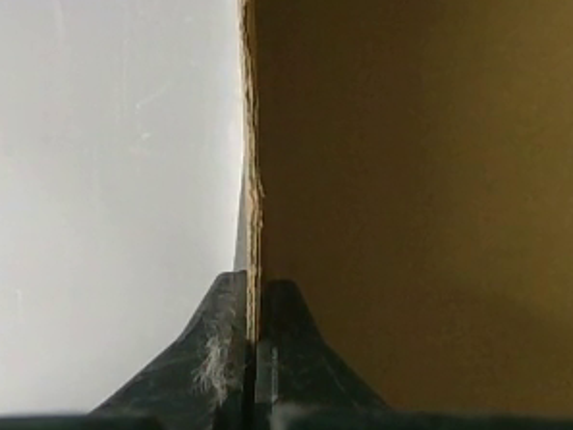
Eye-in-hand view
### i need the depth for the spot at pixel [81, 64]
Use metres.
~0.570 m.

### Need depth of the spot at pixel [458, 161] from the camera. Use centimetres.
~19.3 cm.

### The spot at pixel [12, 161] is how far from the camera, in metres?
~0.583 m.

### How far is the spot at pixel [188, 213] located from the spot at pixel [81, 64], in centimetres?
~17.0 cm.

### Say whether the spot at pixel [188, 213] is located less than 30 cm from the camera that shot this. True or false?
False.

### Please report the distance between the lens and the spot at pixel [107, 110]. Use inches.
~23.5 in.

